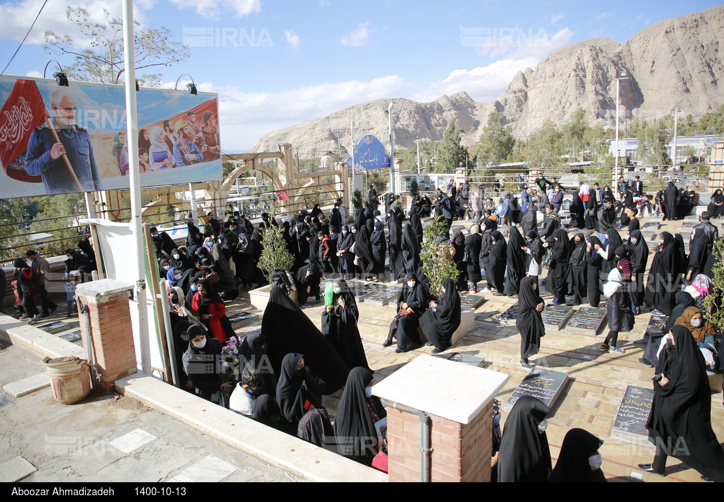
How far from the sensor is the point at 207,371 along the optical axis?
496cm

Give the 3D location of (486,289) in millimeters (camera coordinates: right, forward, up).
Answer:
(2422, 9602, -756)

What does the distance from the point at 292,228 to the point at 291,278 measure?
2907mm

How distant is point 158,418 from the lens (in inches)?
167

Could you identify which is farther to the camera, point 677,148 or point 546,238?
point 677,148

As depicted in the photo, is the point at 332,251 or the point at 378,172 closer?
the point at 332,251

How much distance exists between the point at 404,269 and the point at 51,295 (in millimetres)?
7560

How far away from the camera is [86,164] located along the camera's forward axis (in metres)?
11.5

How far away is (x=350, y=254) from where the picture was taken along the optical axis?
10586 mm

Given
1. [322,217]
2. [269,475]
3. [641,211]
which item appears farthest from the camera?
[641,211]

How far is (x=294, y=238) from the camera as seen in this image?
36.5ft

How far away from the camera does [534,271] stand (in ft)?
23.6

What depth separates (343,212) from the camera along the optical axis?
16953mm

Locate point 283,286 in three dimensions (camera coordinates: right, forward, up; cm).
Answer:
(-104, 652, -48)

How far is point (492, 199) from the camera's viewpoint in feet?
66.3

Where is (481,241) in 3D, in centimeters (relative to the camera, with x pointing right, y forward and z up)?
(233, 962, 19)

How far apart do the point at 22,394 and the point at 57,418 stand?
0.75 metres

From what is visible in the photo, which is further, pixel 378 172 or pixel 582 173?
pixel 378 172

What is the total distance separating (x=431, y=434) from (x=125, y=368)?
3.49 metres

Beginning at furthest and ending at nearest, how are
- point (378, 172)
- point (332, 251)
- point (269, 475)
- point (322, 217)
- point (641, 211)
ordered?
1. point (378, 172)
2. point (641, 211)
3. point (322, 217)
4. point (332, 251)
5. point (269, 475)

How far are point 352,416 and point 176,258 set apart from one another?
6317mm

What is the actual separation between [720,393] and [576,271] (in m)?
3.20

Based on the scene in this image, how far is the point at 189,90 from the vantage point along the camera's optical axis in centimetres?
1321
